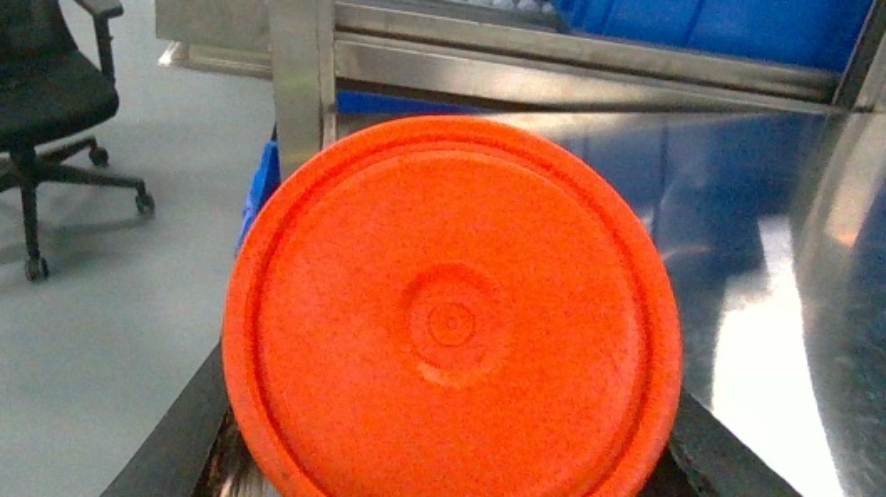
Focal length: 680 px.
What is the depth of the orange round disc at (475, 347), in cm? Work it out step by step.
True span ≈ 4.6 cm
Edge pixels: (223, 347), (680, 347)
Span in pixels = 680 - 223 = 457 px
Depth = focal length * true span / span in pixels = 680 * 4.6 / 457 = 6.8 cm
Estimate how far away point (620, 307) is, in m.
0.07
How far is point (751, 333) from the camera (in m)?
0.43
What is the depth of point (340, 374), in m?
0.07
